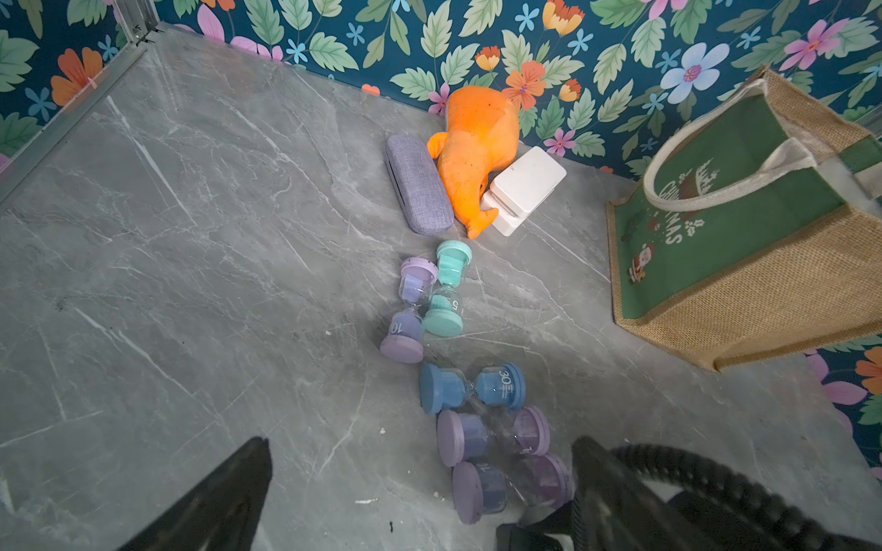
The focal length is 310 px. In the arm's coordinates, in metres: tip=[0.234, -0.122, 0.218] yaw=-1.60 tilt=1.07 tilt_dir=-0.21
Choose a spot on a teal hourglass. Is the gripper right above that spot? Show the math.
Teal hourglass: pixel (448, 290)
Spot straight below the gripper: (350, 475)
Offset right in the picture: about 0.095 m
Offset up in the picture: about 0.181 m
Picture right, in the arm's axes = (cos(yaw), sin(yaw)) = (cos(-1.60), sin(-1.60)) = (-0.029, -1.000)
Picture up, in the arm's axes = (-sin(yaw), cos(yaw)) = (1.000, -0.029)
Move = offset right * picture right + offset up * picture up = 0.095 * (-0.029, -1.000) + 0.181 * (1.000, -0.029) = (0.178, -0.100) m
Target = tip + move = (0.234, -0.122) + (0.178, -0.100) = (0.412, -0.222) m
Length of the move = sqrt(0.178^2 + (-0.100)^2) = 0.204 m
Lined up (within 0.02 m)? 0.204 >= 0.02, so no
